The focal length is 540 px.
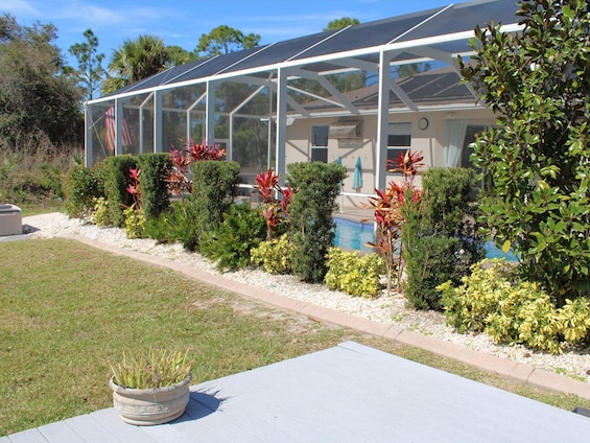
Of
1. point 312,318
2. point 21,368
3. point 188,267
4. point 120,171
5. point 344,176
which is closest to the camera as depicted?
point 21,368

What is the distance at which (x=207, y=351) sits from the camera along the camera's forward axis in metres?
5.15

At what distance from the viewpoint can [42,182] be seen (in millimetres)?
18937

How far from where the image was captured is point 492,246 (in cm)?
1051

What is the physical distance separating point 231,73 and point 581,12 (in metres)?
9.42

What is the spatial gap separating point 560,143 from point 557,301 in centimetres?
151

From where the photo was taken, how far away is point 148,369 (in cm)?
362

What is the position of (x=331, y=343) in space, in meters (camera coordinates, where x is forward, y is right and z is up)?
(5.38, 0.36, -1.20)

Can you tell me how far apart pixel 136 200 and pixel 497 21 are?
7876 mm

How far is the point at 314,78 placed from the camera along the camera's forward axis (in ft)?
45.5

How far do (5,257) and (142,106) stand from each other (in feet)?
31.6

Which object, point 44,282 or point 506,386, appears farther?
point 44,282

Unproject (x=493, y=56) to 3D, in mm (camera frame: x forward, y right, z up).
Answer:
(5021, 1847, 1531)

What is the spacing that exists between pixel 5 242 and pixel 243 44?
37098 millimetres

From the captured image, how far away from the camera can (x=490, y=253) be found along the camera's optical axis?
32.5ft

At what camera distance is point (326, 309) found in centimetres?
642

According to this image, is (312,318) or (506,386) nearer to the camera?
(506,386)

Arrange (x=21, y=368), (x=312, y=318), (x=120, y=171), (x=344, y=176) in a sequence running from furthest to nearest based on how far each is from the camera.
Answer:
(x=120, y=171), (x=344, y=176), (x=312, y=318), (x=21, y=368)

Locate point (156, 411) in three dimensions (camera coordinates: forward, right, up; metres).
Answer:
(3.43, -0.87, -1.18)

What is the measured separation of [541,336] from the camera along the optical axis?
473 cm

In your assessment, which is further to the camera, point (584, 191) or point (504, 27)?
point (504, 27)

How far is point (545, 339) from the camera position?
4760 millimetres

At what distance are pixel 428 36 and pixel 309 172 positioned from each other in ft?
11.3
